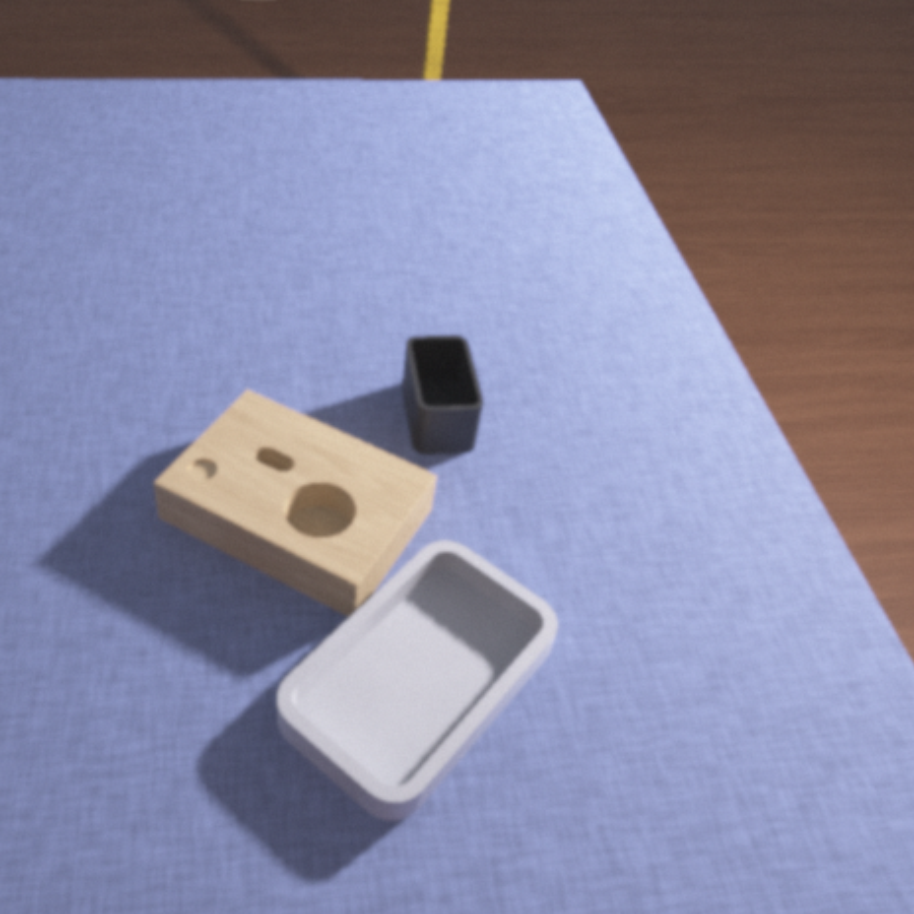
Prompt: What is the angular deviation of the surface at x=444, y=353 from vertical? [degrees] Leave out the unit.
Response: 0

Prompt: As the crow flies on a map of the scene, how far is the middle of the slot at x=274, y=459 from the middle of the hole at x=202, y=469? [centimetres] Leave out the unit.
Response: 4.3

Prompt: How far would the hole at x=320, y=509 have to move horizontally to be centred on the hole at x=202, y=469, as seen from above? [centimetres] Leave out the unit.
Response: 7.6

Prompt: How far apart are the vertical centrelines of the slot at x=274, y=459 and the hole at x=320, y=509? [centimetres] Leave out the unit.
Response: 4.8

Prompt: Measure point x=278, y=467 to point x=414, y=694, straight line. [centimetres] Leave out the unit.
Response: 16.6

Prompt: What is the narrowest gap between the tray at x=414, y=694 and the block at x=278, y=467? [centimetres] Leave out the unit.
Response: 0.5

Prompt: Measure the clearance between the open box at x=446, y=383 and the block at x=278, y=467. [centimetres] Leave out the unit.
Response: 3.9

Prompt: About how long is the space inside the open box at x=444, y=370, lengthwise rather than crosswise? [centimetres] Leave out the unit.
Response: 6.7

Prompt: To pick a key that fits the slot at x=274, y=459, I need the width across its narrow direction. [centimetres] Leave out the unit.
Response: 1.4

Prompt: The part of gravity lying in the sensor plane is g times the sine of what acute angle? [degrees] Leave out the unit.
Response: 44

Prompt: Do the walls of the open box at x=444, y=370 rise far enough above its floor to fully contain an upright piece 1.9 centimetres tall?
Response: Yes

